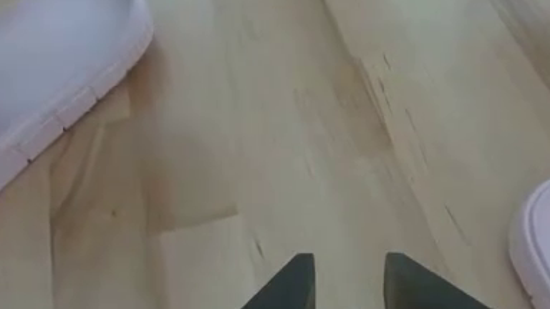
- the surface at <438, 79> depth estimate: 288 mm
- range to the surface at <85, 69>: 266 mm
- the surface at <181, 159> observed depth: 261 mm
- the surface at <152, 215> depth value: 242 mm
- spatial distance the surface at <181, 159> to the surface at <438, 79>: 165 mm
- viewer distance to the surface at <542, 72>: 288 mm
